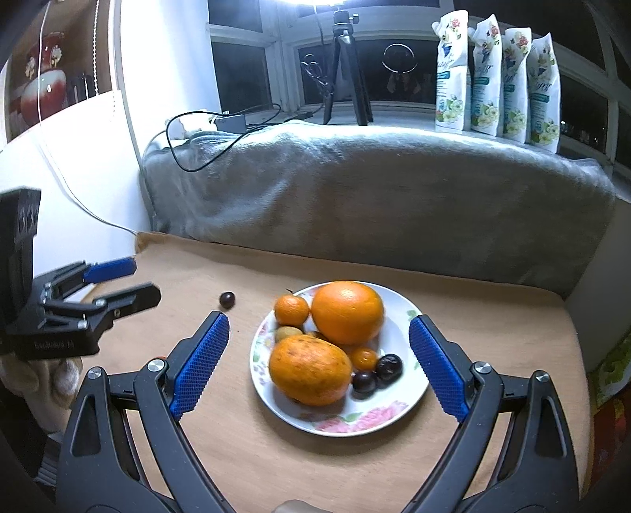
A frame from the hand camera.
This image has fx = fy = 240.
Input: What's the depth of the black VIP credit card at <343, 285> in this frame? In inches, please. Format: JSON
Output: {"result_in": null}
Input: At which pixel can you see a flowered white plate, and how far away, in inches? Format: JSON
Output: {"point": [398, 410], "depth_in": 6.1}
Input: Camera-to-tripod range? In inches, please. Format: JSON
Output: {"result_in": 11.0}
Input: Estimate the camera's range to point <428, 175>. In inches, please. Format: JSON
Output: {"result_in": 9.1}
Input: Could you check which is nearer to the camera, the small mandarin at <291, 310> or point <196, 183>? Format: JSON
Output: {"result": "small mandarin at <291, 310>"}
